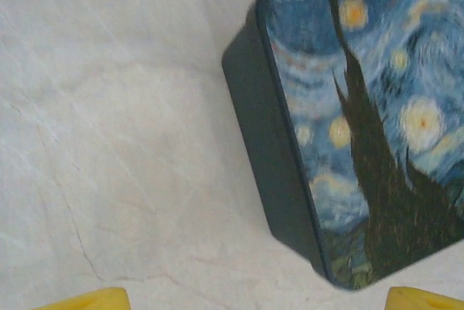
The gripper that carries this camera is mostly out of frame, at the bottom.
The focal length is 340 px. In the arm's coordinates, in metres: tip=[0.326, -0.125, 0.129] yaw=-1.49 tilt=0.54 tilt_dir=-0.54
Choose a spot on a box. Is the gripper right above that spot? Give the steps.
Box: at (416, 123)
Spot straight below the gripper: (193, 233)
Error right in the image: about 0.083 m
Error up in the image: about 0.056 m
Image right, in the arm's axes = (cos(yaw), sin(yaw)) = (cos(-1.49), sin(-1.49)) = (0.081, -0.997)
Image up, in the arm's axes = (-sin(yaw), cos(yaw)) = (0.997, 0.081)
Move = error right * image right + error up * image up = 0.083 * (0.081, -0.997) + 0.056 * (0.997, 0.081) = (0.063, -0.078) m
Target = tip + move = (0.326, -0.125) + (0.063, -0.078) = (0.389, -0.203) m
Distance to move = sqrt(0.063^2 + (-0.078)^2) = 0.100 m
Lined up (within 0.02 m)? 0.100 >= 0.02, so no
